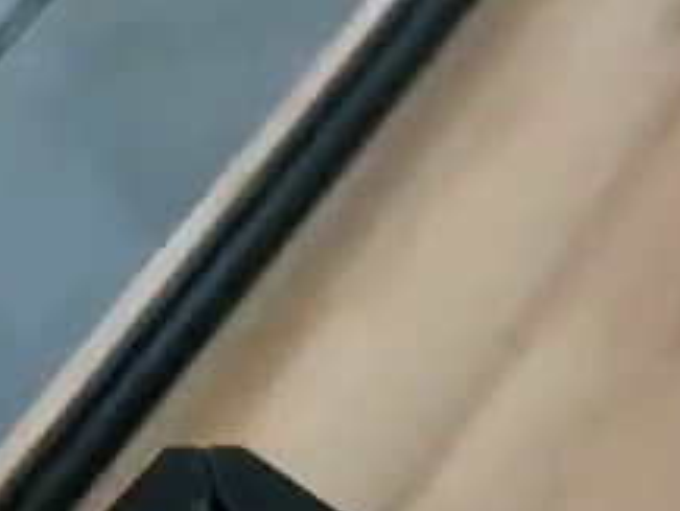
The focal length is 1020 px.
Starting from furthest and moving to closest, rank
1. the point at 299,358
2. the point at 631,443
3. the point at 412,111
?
the point at 412,111 → the point at 299,358 → the point at 631,443

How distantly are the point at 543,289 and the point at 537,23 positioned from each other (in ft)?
0.391

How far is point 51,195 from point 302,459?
1.418 metres

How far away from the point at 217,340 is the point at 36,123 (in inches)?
59.40

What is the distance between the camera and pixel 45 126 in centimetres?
176.7

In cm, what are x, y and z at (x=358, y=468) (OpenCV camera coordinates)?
(0.5, 7.0, 33.9)

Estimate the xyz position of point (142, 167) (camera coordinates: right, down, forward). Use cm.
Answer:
(-32.5, -14.5, 165.1)

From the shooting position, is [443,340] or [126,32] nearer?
[443,340]

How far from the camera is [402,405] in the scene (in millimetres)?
348

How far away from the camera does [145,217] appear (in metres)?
1.589

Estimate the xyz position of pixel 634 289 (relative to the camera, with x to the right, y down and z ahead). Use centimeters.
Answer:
(9.2, 1.2, 35.3)

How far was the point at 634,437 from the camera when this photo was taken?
1.070ft

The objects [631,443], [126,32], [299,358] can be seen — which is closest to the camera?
[631,443]

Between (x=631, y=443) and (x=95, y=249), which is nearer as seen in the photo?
(x=631, y=443)

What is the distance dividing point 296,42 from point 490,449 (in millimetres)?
1445

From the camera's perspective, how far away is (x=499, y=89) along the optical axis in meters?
0.410

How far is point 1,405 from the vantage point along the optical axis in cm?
146.3

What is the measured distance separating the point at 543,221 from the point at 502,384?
0.064 m

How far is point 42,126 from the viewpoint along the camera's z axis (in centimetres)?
177.0

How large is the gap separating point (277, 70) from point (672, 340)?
1402mm

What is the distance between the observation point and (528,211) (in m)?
0.378

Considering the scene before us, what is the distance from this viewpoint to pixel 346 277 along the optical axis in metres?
0.380

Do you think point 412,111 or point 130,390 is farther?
point 412,111
